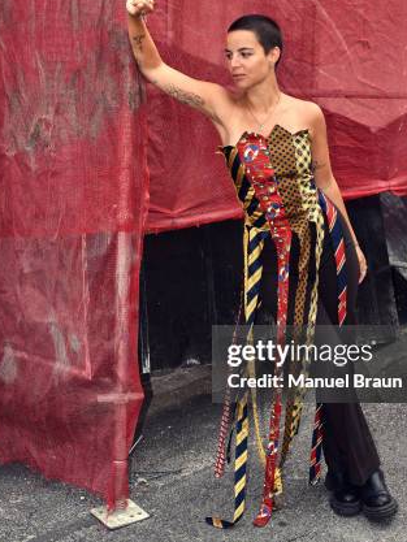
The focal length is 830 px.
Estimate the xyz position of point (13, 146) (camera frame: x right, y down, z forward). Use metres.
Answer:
(-0.76, -0.50, 3.35)

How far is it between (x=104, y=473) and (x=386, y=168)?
2.66 metres

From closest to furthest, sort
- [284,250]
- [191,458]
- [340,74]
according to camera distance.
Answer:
[284,250] < [191,458] < [340,74]

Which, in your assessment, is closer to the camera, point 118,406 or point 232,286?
point 118,406

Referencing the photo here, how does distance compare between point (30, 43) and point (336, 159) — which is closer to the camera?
point (30, 43)

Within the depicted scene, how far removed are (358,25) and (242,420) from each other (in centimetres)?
243

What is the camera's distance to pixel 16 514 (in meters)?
3.15

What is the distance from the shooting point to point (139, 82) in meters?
2.97

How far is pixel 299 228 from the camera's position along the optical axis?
9.72 feet

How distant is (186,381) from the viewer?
4404 mm

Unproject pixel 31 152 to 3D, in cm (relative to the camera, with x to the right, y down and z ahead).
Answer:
(-68, -47, 329)

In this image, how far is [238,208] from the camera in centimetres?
381

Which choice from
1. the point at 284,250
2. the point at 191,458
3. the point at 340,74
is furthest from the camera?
the point at 340,74

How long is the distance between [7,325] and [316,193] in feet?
4.56

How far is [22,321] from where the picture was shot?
3405 mm

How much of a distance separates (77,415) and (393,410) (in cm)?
177

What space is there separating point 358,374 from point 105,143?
94.3 inches

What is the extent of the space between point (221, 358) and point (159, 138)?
159 cm

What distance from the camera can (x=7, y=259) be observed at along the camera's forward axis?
344 cm

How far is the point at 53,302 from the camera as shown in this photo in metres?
3.29

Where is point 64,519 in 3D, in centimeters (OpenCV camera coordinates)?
(-51, 91, 310)

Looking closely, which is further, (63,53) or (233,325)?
(233,325)

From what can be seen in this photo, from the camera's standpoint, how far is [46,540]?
9.71 ft
